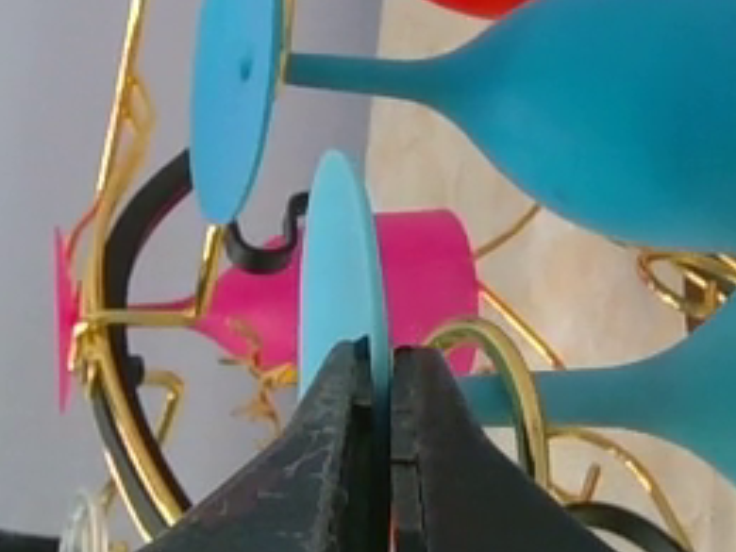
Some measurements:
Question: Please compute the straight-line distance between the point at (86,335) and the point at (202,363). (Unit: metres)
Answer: 0.66 metres.

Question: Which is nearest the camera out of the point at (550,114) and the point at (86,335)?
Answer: The point at (550,114).

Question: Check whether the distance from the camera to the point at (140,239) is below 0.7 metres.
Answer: Yes.

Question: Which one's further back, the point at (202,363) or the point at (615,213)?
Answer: The point at (202,363).

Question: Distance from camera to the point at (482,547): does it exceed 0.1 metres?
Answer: No.

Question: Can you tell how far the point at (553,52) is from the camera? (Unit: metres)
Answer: 0.27 metres.

